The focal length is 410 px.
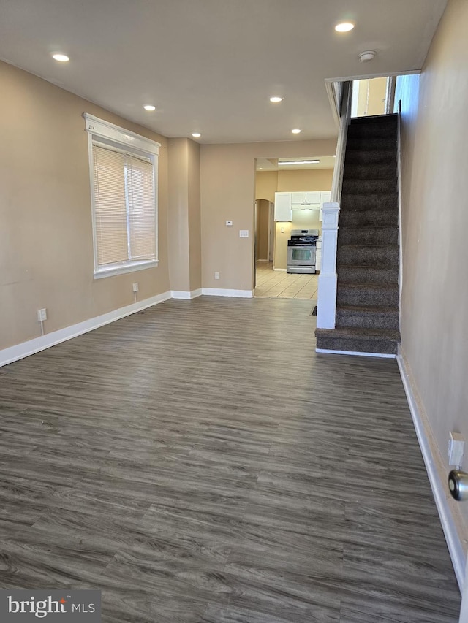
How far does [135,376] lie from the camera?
3555 millimetres

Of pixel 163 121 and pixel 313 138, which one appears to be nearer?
pixel 163 121

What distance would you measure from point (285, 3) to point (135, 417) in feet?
9.59

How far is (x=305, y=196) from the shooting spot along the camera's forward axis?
424 inches

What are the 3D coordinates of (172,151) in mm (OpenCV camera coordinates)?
(-1024, -2686, 6824)

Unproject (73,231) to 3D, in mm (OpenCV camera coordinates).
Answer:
(-1841, -923, 4668)

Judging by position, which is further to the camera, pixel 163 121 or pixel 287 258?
pixel 287 258

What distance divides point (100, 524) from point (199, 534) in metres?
0.44

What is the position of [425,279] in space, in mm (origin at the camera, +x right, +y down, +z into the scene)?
(1294, -217, 2742)

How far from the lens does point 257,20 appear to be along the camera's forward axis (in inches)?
112

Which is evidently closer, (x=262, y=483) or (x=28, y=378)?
(x=262, y=483)

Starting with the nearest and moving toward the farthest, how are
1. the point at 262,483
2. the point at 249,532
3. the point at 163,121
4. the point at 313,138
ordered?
the point at 249,532
the point at 262,483
the point at 163,121
the point at 313,138

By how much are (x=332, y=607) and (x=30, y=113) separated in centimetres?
451

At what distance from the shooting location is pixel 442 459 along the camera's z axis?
1.95 meters

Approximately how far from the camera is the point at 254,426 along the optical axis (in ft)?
8.79

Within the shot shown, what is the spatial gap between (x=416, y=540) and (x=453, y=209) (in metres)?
1.54

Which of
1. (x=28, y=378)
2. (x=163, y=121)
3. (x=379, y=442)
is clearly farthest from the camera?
(x=163, y=121)

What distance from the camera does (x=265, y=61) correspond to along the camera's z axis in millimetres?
3582

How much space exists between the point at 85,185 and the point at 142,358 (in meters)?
2.28

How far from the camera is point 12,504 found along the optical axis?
1.91 m

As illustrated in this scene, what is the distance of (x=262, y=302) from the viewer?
273 inches

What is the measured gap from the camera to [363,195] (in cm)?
543

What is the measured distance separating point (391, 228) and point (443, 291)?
3.06 metres
